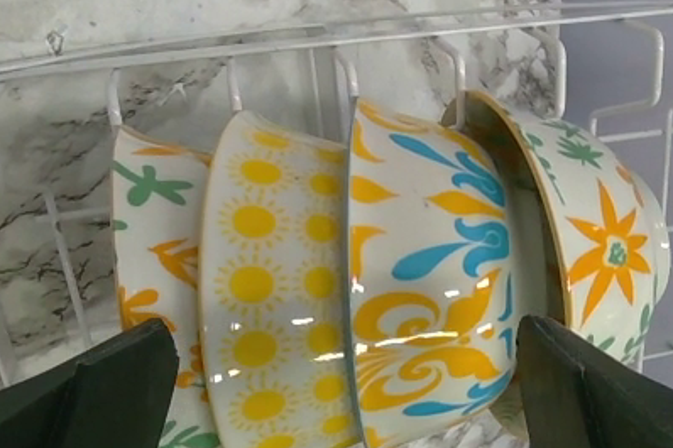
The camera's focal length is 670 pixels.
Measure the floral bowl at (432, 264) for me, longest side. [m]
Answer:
That's around 0.09 m.
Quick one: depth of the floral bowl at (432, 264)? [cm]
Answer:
Close to 17 cm.
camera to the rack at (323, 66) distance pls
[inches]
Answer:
Around 14 in.
